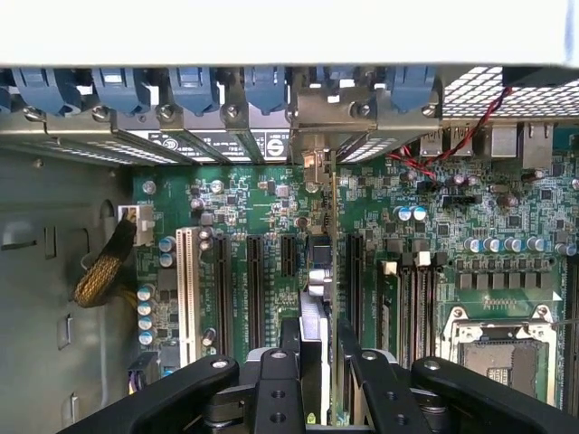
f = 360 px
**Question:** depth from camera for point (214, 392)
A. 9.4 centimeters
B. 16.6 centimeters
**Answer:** A. 9.4 centimeters

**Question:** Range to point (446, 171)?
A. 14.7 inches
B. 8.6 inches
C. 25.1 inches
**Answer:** B. 8.6 inches

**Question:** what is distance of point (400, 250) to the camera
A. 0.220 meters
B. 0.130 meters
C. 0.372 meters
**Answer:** A. 0.220 meters

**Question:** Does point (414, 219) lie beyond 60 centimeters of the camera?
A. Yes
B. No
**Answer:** B. No

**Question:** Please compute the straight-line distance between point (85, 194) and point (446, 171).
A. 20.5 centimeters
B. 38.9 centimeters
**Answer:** A. 20.5 centimeters

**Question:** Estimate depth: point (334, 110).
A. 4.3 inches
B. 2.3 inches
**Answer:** A. 4.3 inches

